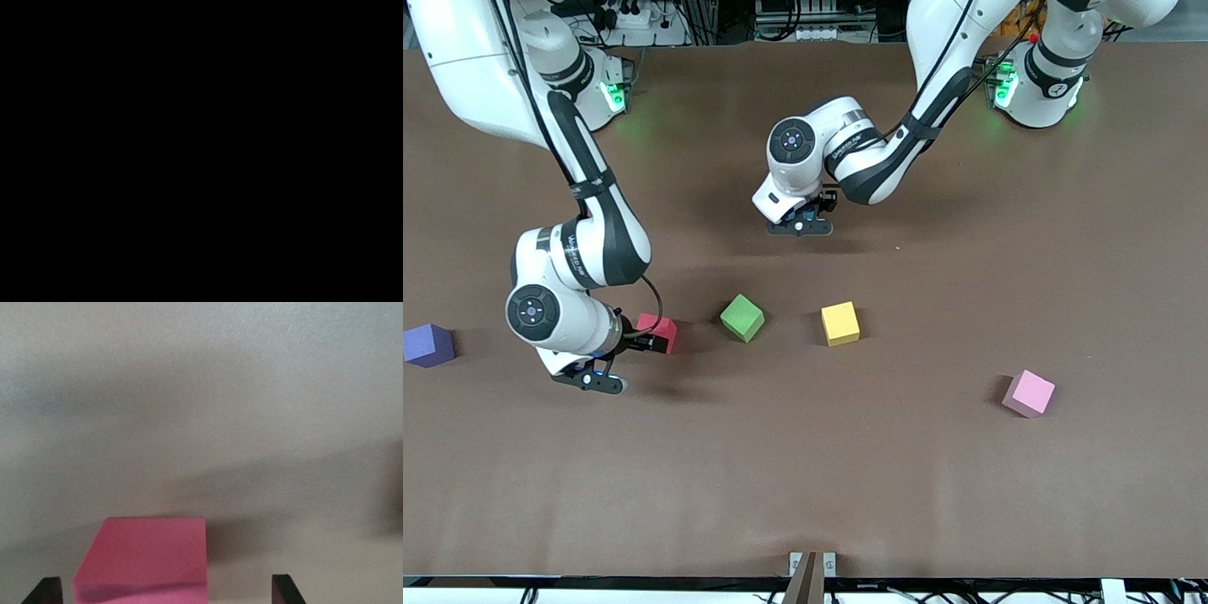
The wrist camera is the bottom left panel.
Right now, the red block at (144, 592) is 2 cm from the gripper tips.
